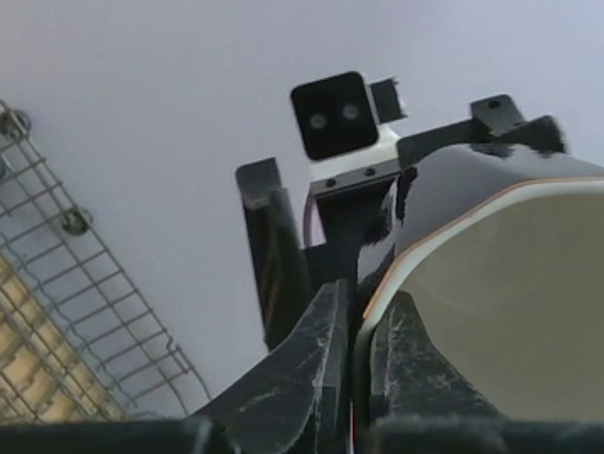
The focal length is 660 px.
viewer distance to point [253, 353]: 33.0 in.
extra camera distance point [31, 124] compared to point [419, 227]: 25.1 in.
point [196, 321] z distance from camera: 32.4 in.
